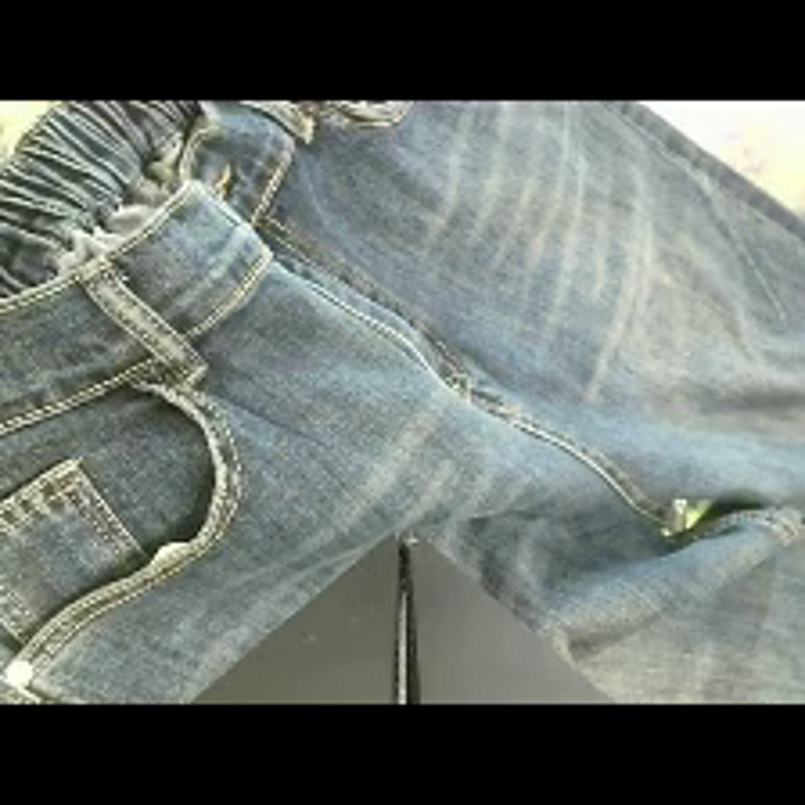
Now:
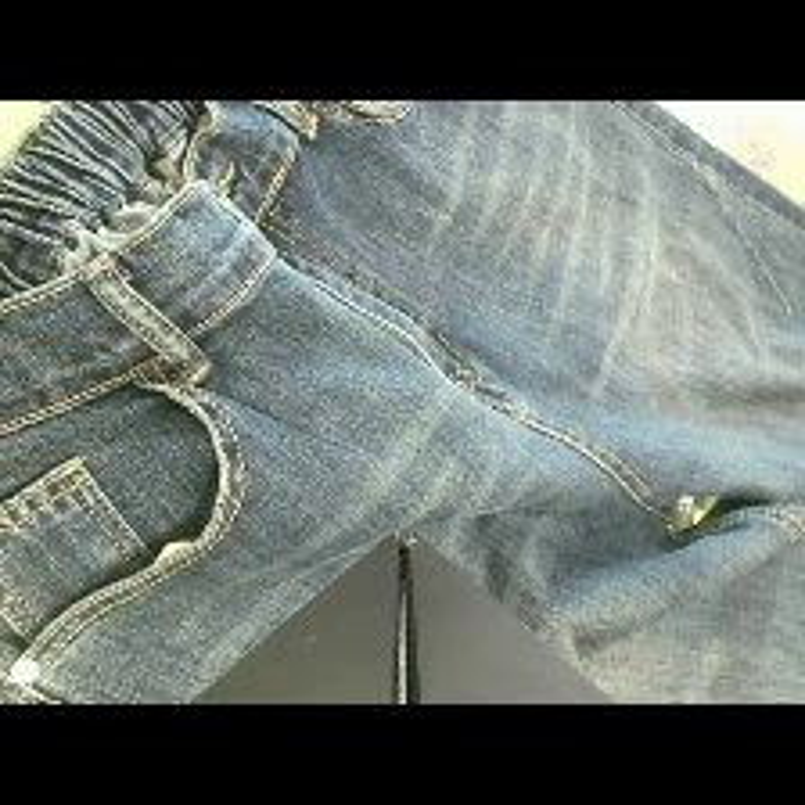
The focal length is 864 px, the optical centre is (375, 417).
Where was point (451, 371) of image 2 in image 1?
[446, 375]
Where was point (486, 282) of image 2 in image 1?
[482, 285]
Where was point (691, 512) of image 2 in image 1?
[685, 515]
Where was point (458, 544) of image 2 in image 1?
[453, 547]
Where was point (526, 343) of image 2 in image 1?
[521, 346]
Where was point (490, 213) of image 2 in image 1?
[485, 217]
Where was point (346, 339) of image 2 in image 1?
[343, 342]
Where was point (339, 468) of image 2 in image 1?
[335, 471]
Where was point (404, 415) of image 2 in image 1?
[400, 418]
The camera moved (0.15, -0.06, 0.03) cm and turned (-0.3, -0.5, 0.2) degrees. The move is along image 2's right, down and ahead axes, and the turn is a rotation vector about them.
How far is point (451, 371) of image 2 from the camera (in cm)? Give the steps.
Match in image 1: (446, 375)
Lens distortion: small
Corrected for the turn = (446, 375) rotated by (0.3, 0.5, -0.2) degrees = (453, 370)
Parallax in x = 453 - 451 = 2 px, too small to triangulate
Depth ≈ 42.3 cm
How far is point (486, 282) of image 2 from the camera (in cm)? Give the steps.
Match in image 1: (482, 285)
Lens distortion: small
Corrected for the turn = (482, 285) rotated by (0.3, 0.5, -0.2) degrees = (489, 280)
Parallax in x = 489 - 486 = 3 px, too small to triangulate
Depth ≈ 45.0 cm
